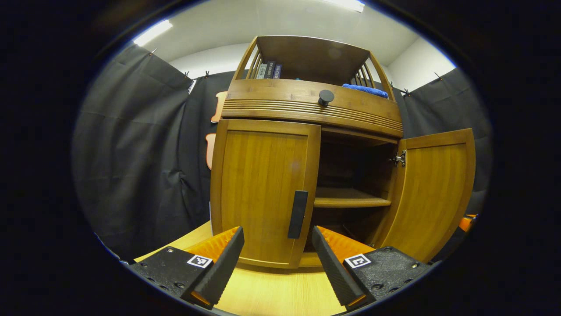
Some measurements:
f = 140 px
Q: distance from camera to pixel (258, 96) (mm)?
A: Roughly 322 millimetres from the viewpoint.
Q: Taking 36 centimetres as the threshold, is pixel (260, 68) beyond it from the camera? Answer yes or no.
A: Yes.
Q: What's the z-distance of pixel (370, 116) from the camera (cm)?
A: Estimated at 29.6 centimetres.
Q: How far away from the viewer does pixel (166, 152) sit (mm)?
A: About 770 millimetres.
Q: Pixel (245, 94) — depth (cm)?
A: Somewhere near 32.7 centimetres.
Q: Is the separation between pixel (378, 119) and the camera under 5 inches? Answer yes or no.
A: No.
